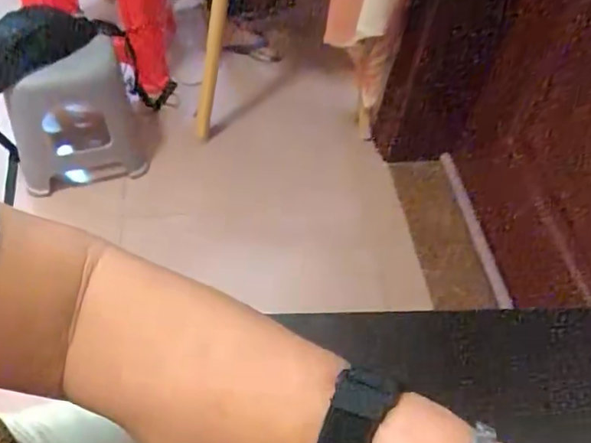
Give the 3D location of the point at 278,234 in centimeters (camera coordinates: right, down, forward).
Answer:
(-6.8, 5.2, 188.3)

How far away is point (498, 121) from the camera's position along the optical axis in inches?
56.83

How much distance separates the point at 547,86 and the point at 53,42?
1.13 metres

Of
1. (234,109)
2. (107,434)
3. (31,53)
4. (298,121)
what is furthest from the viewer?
(234,109)

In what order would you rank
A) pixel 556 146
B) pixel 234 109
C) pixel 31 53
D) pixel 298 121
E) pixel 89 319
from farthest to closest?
pixel 234 109
pixel 298 121
pixel 556 146
pixel 31 53
pixel 89 319

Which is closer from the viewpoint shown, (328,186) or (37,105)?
(37,105)

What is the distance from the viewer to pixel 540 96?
54.40 inches

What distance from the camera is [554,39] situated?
1.27 metres

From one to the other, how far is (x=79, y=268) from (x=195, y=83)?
156.4cm

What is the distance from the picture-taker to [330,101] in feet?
5.27

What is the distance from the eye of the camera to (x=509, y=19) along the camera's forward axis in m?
1.24

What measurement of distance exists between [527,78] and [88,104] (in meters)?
1.03

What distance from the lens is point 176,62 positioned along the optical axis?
1732mm

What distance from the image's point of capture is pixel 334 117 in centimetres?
161.7

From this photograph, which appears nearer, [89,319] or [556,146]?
[89,319]

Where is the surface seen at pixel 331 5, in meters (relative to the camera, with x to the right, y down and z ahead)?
(0.083, -0.556, 1.549)

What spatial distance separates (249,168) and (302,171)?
0.19m

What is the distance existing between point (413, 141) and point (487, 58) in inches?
10.56

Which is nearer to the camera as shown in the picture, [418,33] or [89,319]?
[89,319]

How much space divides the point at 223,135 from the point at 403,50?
2.310ft

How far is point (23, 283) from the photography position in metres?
0.25

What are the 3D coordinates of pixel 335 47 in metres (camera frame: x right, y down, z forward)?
(0.090, -0.428, 1.474)

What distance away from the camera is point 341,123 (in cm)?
160.7
